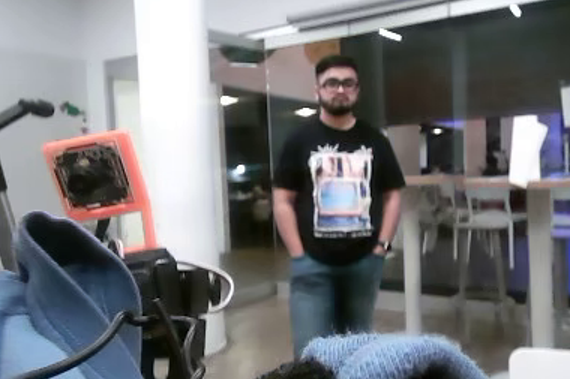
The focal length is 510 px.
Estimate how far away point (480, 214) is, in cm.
318.2
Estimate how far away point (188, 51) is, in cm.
253.3
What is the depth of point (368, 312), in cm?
180.2
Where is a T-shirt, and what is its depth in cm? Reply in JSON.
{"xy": [336, 171], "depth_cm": 171.4}
